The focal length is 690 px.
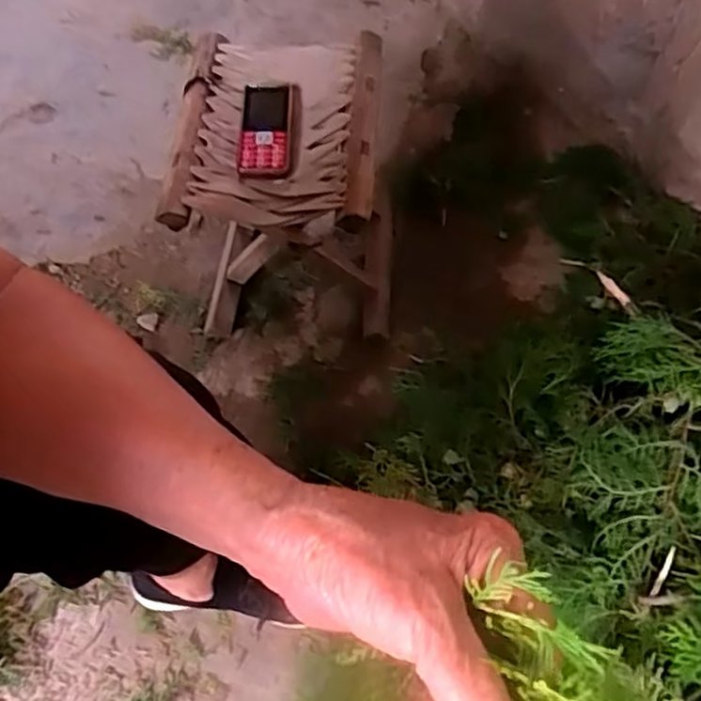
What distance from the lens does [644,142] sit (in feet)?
3.325

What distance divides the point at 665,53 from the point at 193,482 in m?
0.924

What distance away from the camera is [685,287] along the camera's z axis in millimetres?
876

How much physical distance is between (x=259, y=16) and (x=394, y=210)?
1.799 feet

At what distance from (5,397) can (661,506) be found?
1.912ft

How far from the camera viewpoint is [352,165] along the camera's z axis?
71.0cm

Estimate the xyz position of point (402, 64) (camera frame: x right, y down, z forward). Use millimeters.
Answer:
(91, -499, 1195)

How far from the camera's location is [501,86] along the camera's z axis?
115.6cm

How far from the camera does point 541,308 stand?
91.7cm

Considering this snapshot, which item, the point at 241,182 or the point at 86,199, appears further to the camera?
the point at 86,199

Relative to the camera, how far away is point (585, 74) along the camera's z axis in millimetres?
1041

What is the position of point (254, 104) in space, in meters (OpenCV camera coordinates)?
(-0.112, -0.286, 0.798)

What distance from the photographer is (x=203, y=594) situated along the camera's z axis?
0.651 meters

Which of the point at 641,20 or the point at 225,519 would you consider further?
the point at 641,20

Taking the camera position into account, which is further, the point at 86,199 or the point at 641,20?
the point at 86,199

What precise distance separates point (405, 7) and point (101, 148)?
0.621 meters

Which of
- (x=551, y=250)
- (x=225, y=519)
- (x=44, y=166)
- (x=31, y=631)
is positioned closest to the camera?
(x=225, y=519)

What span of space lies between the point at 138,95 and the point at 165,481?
3.570 ft

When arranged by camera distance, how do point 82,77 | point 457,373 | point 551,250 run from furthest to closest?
point 82,77 > point 551,250 > point 457,373

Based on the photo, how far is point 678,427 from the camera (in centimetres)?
69.1

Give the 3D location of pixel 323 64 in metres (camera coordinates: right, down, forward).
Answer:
(-0.031, -0.330, 0.791)

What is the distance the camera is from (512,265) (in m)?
0.982

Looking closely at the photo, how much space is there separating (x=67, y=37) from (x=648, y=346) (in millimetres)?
1172
